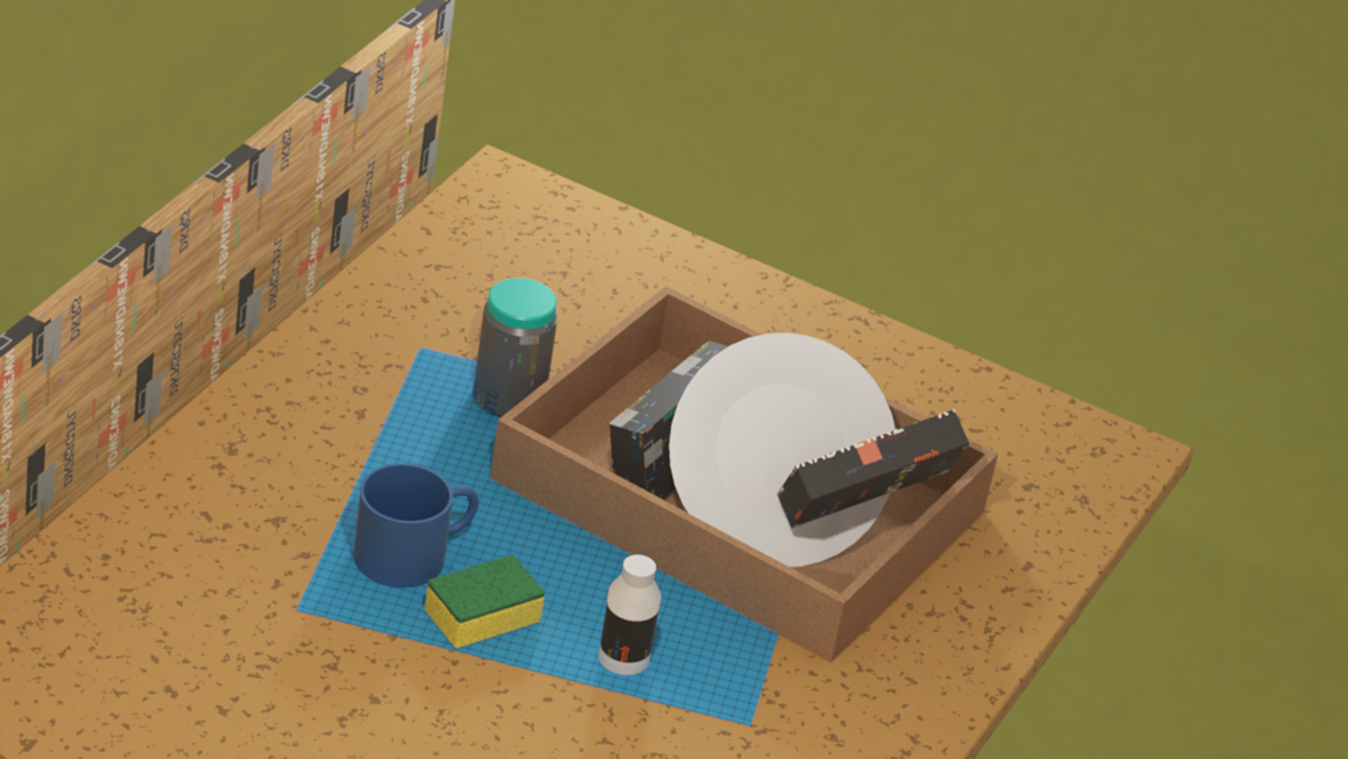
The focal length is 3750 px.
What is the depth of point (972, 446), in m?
3.737
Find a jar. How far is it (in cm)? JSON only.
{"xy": [514, 343], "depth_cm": 372.8}
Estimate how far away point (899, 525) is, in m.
3.738
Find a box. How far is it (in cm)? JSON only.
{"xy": [872, 468], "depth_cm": 358.5}
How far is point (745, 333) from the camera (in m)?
3.835
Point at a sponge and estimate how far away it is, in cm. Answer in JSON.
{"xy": [484, 600], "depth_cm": 351.2}
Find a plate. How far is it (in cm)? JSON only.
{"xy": [770, 432], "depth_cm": 368.2}
